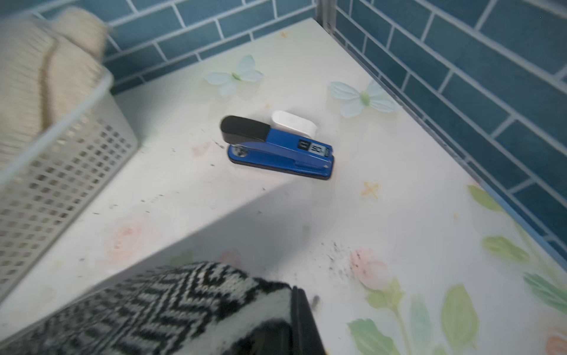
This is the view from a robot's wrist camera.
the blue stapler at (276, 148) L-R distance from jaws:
1.2cm left.
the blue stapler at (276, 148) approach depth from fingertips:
17.9cm.
